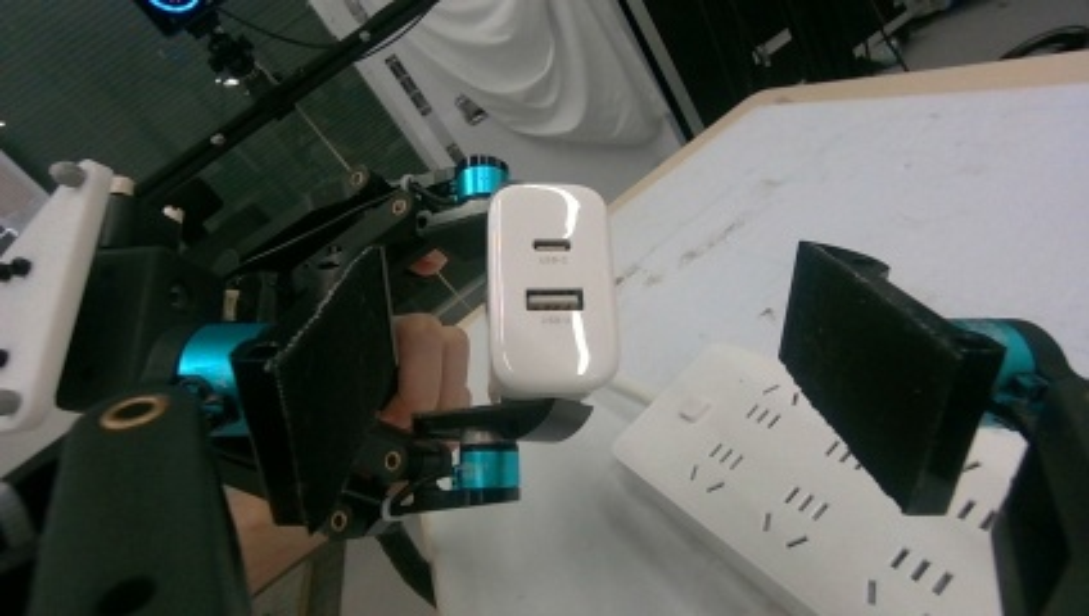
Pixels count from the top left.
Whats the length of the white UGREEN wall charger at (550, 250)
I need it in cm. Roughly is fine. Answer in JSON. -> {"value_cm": 5}
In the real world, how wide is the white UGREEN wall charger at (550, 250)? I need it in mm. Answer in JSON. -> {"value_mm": 26}
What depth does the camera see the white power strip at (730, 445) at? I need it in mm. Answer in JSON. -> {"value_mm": 246}
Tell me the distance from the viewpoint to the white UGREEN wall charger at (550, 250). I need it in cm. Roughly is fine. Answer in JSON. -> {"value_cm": 12}
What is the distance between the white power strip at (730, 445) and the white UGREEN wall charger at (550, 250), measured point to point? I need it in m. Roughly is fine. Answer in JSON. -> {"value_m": 0.17}
